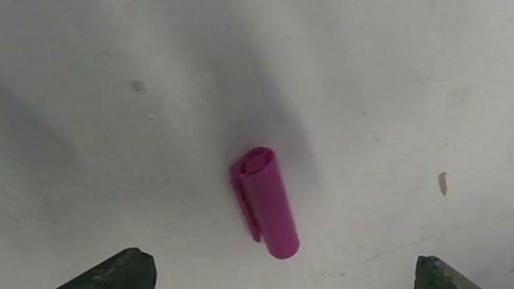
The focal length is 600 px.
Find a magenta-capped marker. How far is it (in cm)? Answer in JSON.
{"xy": [257, 181], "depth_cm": 17.2}
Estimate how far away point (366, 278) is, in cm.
24.0
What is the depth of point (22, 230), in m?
0.157
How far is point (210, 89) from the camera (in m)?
0.157
